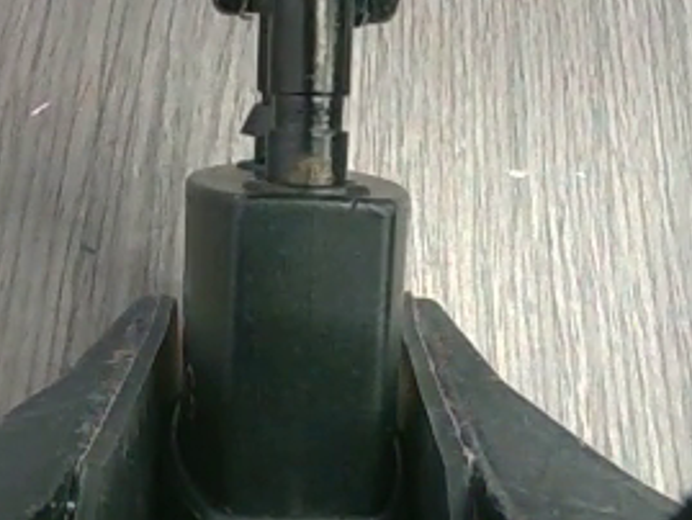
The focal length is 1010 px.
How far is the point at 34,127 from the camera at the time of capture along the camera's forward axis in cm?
16.8

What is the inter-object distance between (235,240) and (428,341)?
3.6 cm

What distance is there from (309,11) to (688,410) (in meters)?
0.11

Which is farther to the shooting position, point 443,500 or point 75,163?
point 75,163

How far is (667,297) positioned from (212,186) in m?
0.12

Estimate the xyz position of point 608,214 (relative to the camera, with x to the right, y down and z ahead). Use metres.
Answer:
(0.049, -0.009, 0.194)

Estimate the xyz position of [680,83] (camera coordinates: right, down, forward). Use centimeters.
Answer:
(7.0, -3.7, 21.3)

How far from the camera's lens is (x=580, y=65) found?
20.8 cm

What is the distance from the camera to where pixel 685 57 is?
21.7cm

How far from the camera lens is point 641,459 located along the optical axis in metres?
0.17

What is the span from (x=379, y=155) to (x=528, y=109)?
0.113 ft

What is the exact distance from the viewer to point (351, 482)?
97 millimetres

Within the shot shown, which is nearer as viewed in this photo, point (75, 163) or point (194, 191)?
point (194, 191)

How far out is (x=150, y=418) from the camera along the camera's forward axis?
0.364 feet

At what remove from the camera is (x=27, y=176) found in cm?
16.4

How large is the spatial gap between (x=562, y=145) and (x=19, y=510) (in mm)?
148

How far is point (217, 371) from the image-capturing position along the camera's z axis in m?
0.10

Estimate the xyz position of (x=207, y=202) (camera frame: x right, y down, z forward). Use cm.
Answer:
(-1.4, -0.6, 9.8)

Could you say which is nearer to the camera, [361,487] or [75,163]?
[361,487]

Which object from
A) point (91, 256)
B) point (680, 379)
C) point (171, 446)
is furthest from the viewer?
point (680, 379)

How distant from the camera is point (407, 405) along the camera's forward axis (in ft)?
0.37

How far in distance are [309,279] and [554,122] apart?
11.6cm

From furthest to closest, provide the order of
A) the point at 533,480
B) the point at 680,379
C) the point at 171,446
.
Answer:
the point at 680,379 → the point at 171,446 → the point at 533,480
